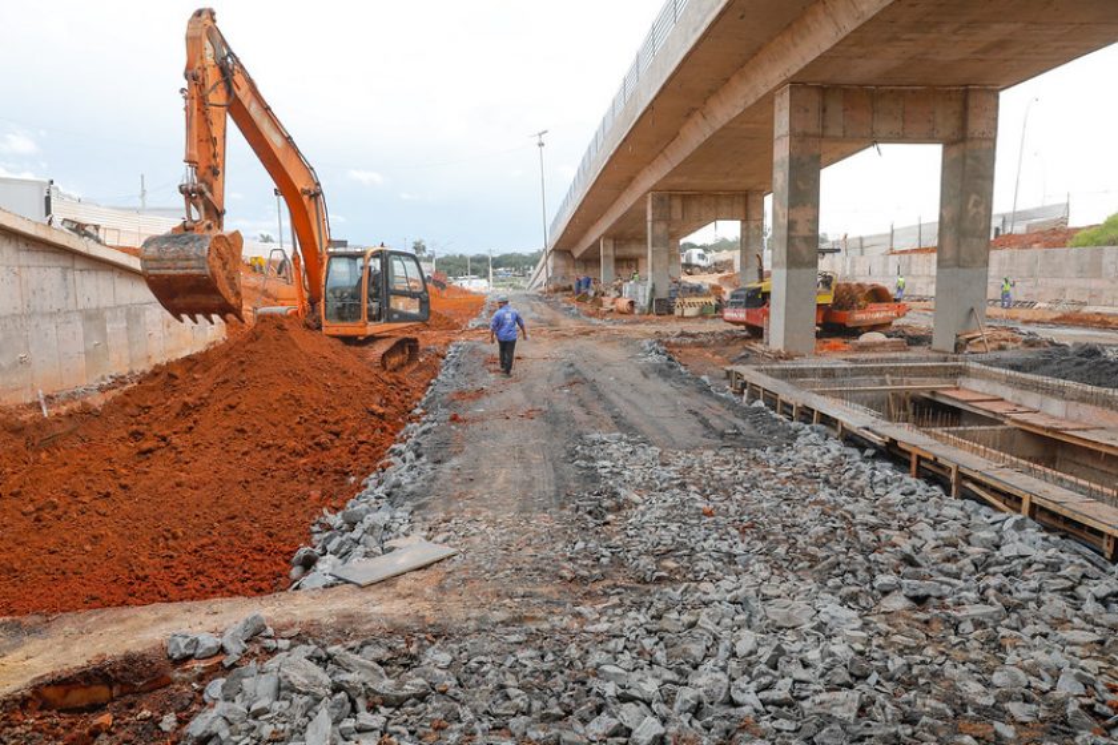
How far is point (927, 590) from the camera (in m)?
5.04
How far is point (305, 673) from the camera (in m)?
3.96
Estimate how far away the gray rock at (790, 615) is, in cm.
471.5
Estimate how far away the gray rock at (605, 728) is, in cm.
359.0
